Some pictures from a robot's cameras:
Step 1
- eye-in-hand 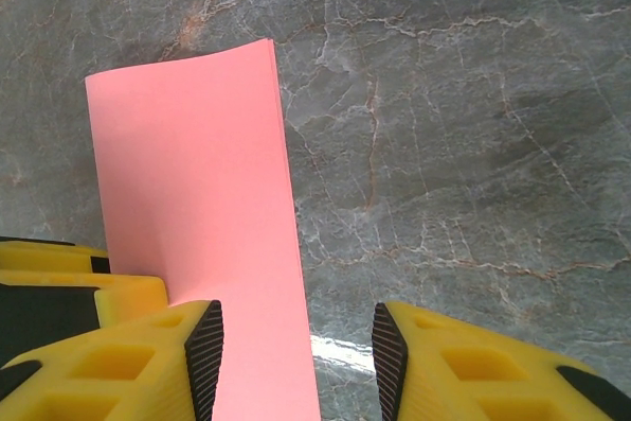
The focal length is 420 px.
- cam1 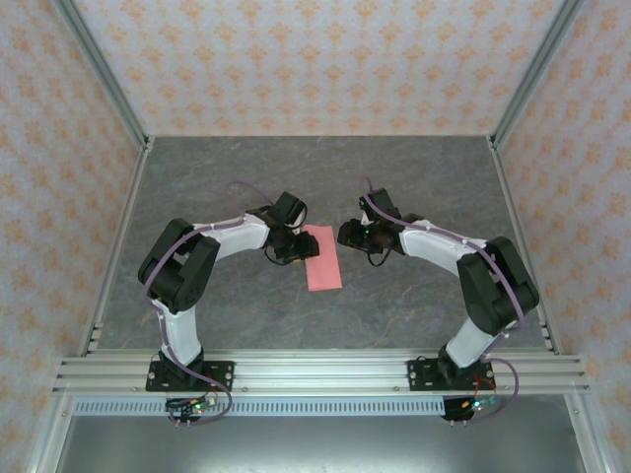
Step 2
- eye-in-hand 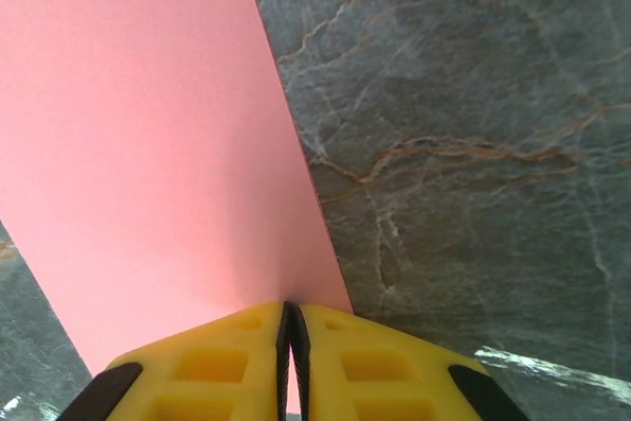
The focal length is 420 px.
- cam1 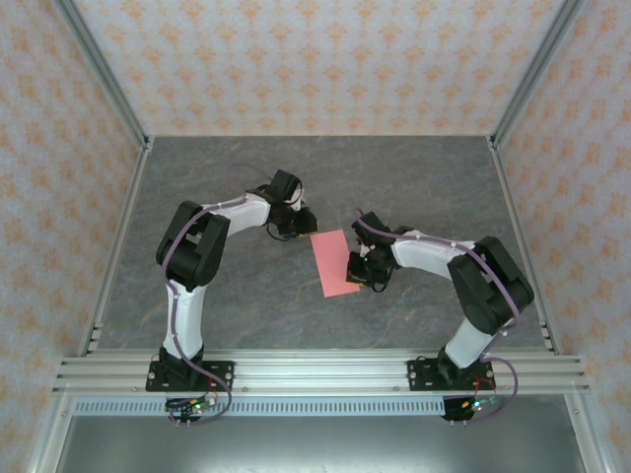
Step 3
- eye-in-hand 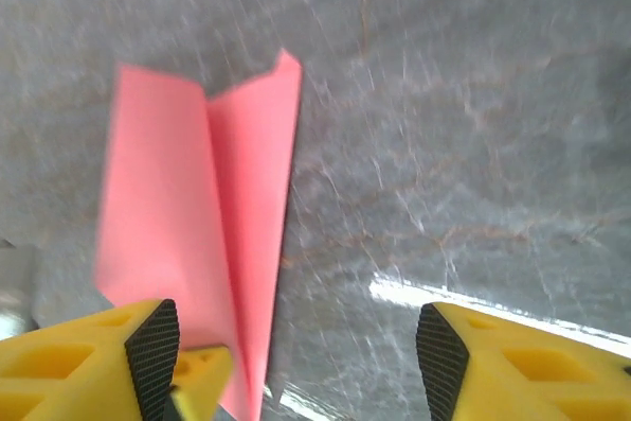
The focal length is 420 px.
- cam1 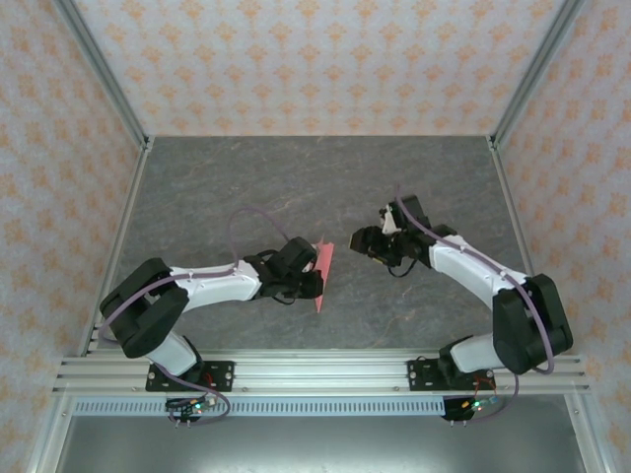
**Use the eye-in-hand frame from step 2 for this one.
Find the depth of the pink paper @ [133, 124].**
approx. 0.086 metres

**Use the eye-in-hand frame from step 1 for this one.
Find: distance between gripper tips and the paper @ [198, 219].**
approx. 0.086 metres

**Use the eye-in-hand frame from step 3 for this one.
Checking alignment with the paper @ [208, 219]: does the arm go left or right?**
left

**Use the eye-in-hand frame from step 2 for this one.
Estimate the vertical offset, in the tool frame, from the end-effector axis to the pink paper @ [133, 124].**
up: 0.042 metres

